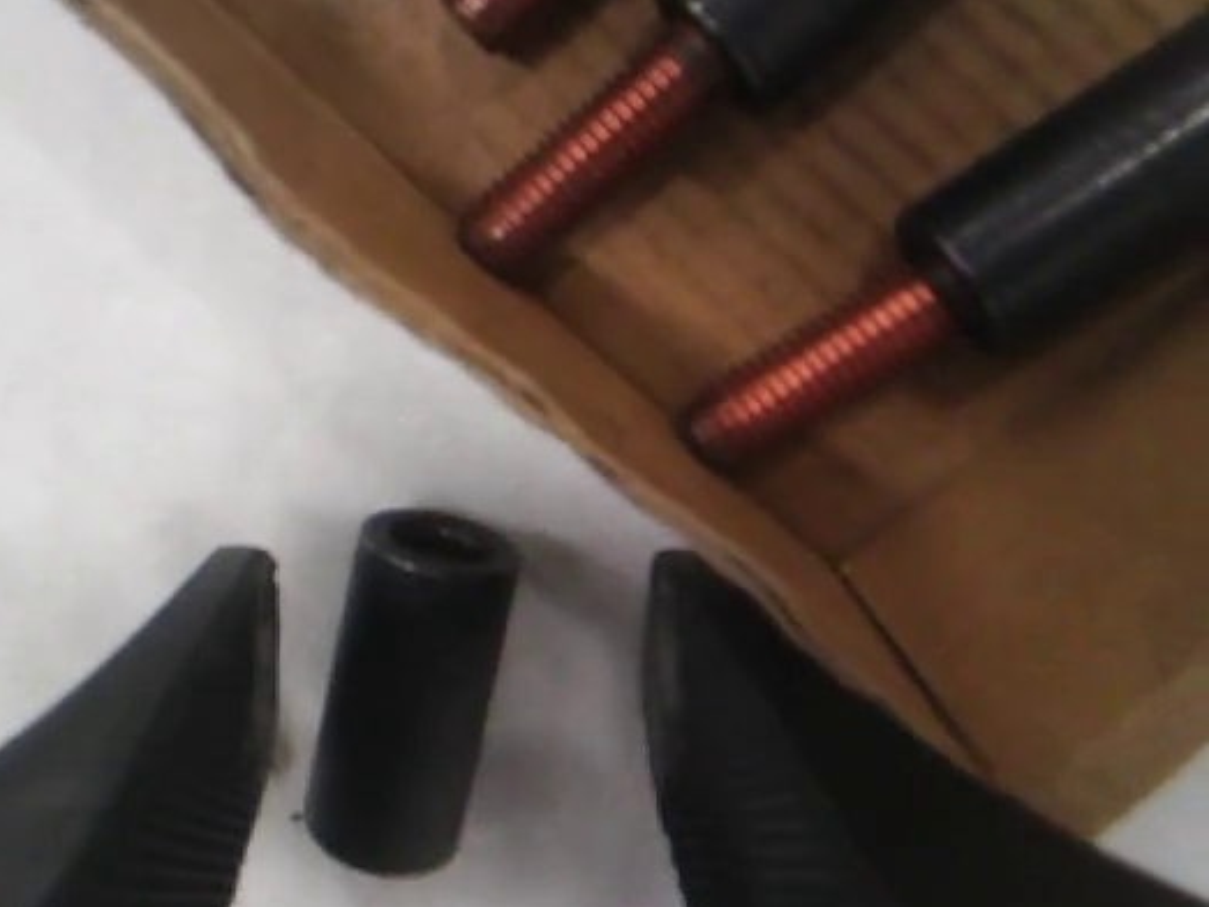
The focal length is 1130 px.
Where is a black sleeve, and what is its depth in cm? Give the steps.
Position in the image: (412, 690)
Edge pixels: (370, 873), (448, 511)
Span in pixels = √((448 − 370)² + (873 − 511)²) = 370 px
True span ≈ 3.9 cm
Distance = focal length × true span / span in pixels = 1130 × 3.9 / 370 = 11.9 cm
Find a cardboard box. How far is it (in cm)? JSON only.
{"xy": [1027, 574], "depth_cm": 10.6}
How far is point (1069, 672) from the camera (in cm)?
9.6
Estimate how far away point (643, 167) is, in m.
0.121
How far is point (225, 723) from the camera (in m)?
0.095
